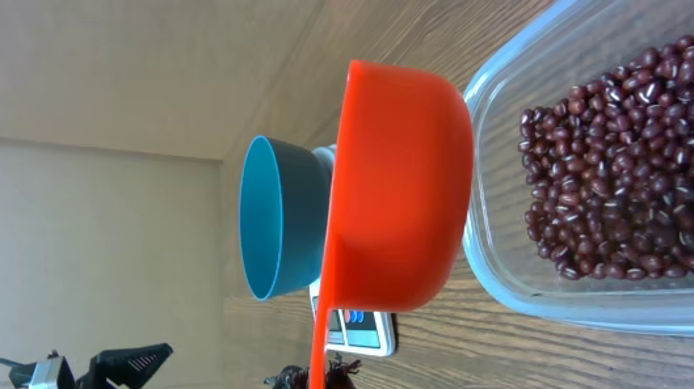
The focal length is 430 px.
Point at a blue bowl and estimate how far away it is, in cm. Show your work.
Location: (285, 178)
Opposite edges: (274, 295), (289, 144)
Apparent size = √((289 - 274)² + (295 - 144)²) = 152 px
True size ≈ 14.1 cm
Distance from the camera = focal length × true size / apparent size = 430 × 14.1 / 152 = 39.9 cm
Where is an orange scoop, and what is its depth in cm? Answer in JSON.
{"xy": [404, 142], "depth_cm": 9.7}
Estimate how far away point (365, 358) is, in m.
0.44
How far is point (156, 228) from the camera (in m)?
1.11
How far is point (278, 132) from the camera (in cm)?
71.6
